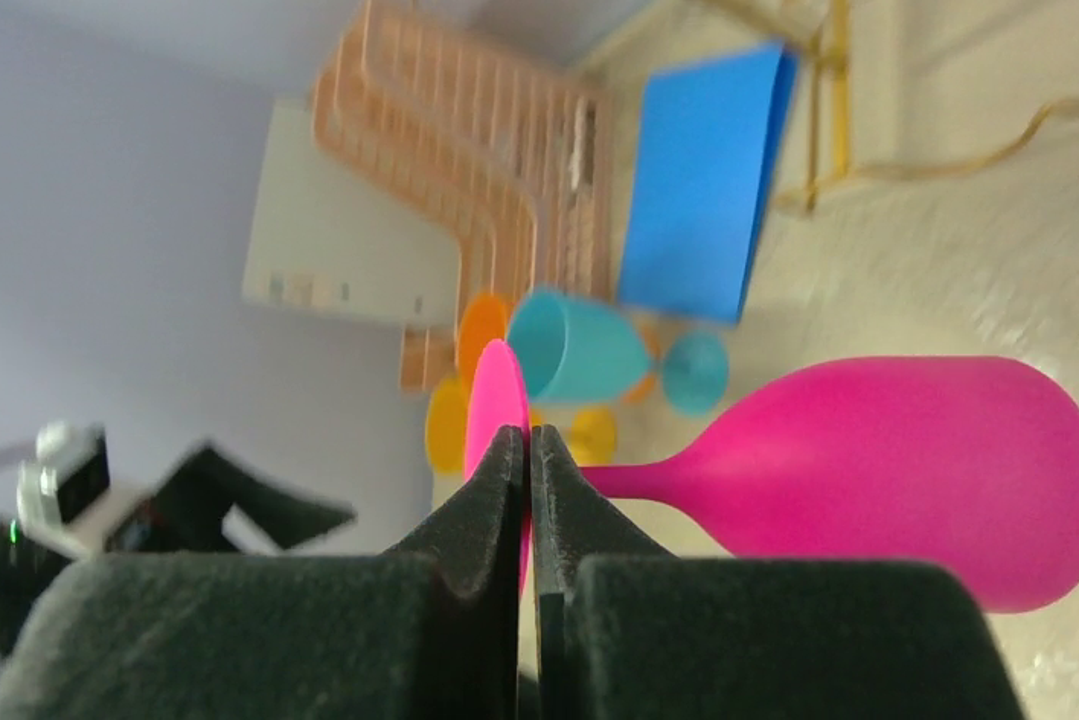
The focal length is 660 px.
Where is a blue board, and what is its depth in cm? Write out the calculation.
Location: (718, 101)
Edges: (670, 313), (726, 56)
Apparent size = √((726 - 670)² + (313 - 56)²) = 263 px
True size ≈ 22.1 cm
Distance from the camera = focal length × true size / apparent size = 660 × 22.1 / 263 = 55.5 cm
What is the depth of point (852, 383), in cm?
18.1
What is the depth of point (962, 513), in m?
0.170
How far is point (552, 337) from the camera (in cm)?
52.1
